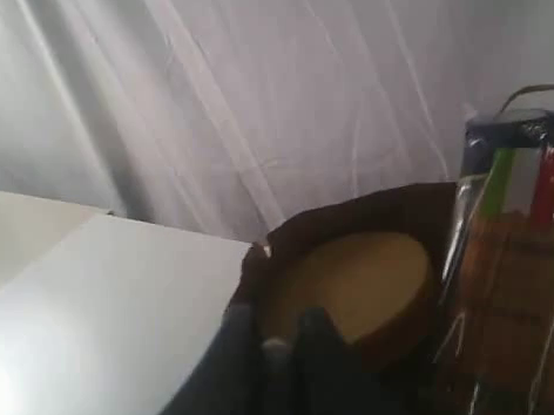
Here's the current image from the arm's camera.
Operator: The gold lid @ [356, 284] and the spot at [257, 110]: distance (metres)?
Robot: About 0.533 metres apart.
Operator: Need depth of the gold lid @ [356, 284] from the camera. Measure in metres.
Robot: It's roughly 0.288 metres from the lens.
Operator: i need the depth for the spot at [36, 228]
Measure in metres.
Robot: 1.191 metres, roughly.
Operator: Give an estimate of the distance between the spot at [89, 212] and the spot at [36, 228]. Measure in metres.
Robot: Around 0.138 metres.
